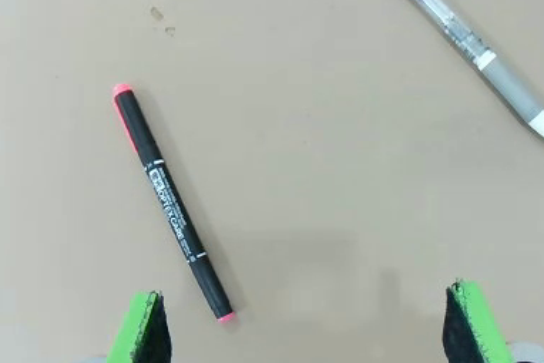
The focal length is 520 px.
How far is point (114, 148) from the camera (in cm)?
26.5
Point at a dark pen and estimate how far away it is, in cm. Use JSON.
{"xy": [173, 205], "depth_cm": 24.8}
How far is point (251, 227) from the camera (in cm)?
25.0
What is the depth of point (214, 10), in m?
0.265
